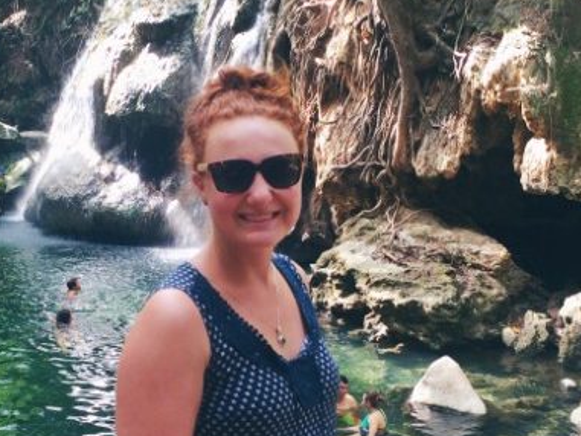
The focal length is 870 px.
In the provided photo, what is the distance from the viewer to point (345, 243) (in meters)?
12.9

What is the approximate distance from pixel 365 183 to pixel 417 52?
7.37 ft

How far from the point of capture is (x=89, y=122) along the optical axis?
21.4 meters

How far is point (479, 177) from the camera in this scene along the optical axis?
12560 millimetres

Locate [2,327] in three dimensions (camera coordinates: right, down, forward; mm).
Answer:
(-4006, 1518, 11886)

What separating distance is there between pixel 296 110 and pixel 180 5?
58.3 feet

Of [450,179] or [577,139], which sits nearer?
[577,139]

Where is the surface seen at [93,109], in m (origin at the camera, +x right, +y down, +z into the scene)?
(-4.87, -2.70, 21.15)

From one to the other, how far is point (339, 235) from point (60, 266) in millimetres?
5598

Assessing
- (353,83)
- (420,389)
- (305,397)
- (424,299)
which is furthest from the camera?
(353,83)

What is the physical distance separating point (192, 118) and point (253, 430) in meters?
0.78

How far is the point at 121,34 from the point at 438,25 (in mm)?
10415

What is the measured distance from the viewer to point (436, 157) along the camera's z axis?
486 inches

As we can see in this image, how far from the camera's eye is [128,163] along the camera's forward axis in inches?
782

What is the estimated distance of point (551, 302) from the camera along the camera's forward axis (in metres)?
12.0

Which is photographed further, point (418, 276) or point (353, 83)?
point (353, 83)

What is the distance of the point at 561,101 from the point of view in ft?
34.3

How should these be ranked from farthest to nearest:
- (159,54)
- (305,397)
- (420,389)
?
1. (159,54)
2. (420,389)
3. (305,397)

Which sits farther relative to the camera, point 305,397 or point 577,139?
point 577,139

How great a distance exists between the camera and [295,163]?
7.04 ft

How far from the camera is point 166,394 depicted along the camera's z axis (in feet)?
5.84

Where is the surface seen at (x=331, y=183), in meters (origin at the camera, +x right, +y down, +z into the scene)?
(0.65, -0.55, 13.98)

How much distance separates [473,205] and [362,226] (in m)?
1.65
